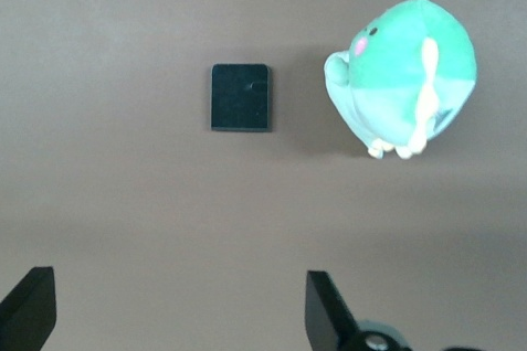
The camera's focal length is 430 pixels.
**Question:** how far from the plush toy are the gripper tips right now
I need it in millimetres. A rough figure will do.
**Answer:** about 264mm

